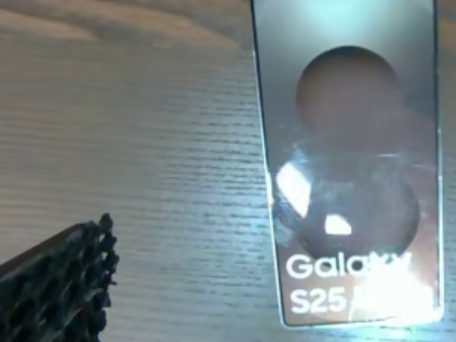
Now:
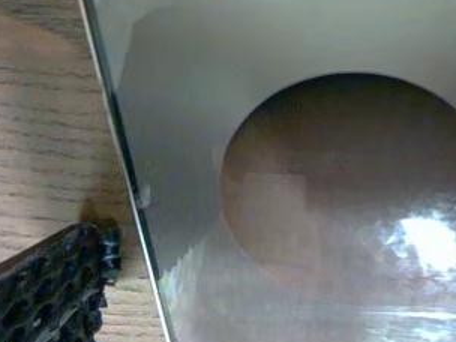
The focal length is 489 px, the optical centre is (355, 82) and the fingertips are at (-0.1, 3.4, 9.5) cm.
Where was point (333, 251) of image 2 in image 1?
[341, 125]
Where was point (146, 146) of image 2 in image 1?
[268, 79]
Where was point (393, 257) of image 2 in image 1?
[367, 128]
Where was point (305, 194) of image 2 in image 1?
[329, 98]
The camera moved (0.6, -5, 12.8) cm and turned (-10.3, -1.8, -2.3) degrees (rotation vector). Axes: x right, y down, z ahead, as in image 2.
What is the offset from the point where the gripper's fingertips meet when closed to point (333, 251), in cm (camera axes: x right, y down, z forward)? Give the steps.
Match in image 1: (341, 125)
Lens distortion: small
Corrected for the turn = (341, 125) rotated by (10.3, 1.8, 2.3) degrees = (356, 37)
Parallax in y = 37 - 251 = -214 px
Pixels from centre = 37 - 82 = -45 px
Depth = (focal length * move down - pixels from centre * move ahead) / parallax = (489 * (-5) - (-45) * 12.8) / (-214) = (-2445 - (-576)) / (-214) = -1869 / (-214) = 8.7 cm
Right of the camera = (x - centre x) * depth / focal length = (333 - 355) * 8.7 / 489 = -0.4 cm
Down from the camera = (y - centre y) * depth / focal length = (251 - 82) * 8.7 / 489 = 3.0 cm
Offset = (right, down, depth) - fingertips = (-0.4, 3.0, 8.7) - (-0.1, 3.4, 9.5) = (-0.3, -0.4, -0.8) cm
Between the fingers? yes
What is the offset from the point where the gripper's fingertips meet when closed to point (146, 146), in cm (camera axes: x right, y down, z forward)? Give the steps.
Match in image 1: (268, 79)
Lens distortion: small
Corrected for the turn = (268, 79) rotated by (10.3, 1.8, 2.3) degrees = (284, -13)
Parallax in y = -13 - 146 = -159 px
Pixels from centre = -13 - 82 = -95 px
Depth = (focal length * move down - pixels from centre * move ahead) / parallax = (489 * (-5) - (-95) * 12.8) / (-159) = (-2445 - (-1216)) / (-159) = -1229 / (-159) = 7.7 cm
Right of the camera = (x - centre x) * depth / focal length = (146 - 355) * 7.7 / 489 = -3.3 cm
Down from the camera = (y - centre y) * depth / focal length = (146 - 82) * 7.7 / 489 = 1.0 cm
Offset = (right, down, depth) - fingertips = (-3.3, 1.0, 7.7) - (-0.1, 3.4, 9.5) = (-3.2, -2.4, -1.8) cm
Between the fingers? no
